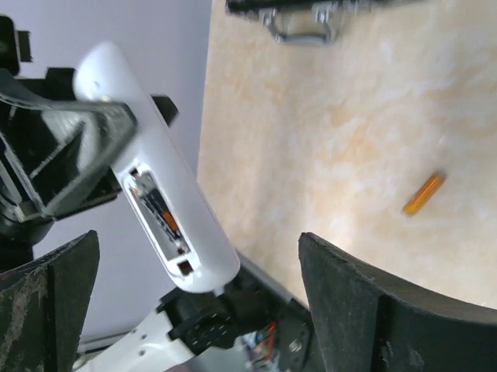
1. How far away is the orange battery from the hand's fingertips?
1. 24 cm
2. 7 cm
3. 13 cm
1
